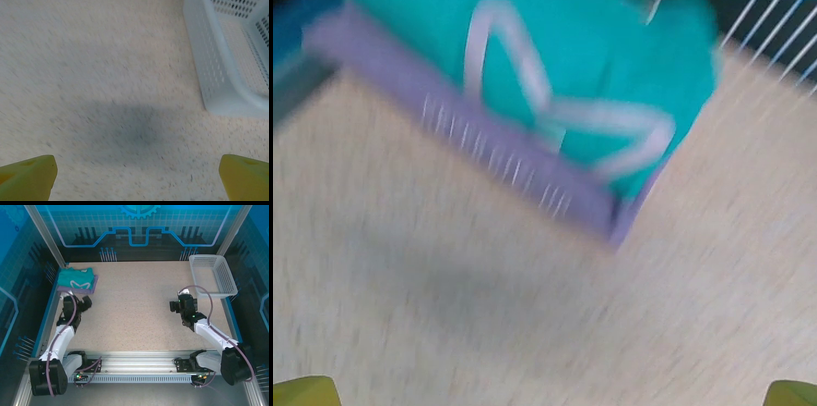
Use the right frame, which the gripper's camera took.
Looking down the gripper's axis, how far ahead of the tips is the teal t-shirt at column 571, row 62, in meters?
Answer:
Approx. 0.200 meters.
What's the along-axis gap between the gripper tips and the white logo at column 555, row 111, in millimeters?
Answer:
Approx. 196 millimeters.
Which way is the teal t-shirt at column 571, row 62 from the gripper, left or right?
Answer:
Right.
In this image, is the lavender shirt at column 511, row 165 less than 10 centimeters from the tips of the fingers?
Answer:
No.
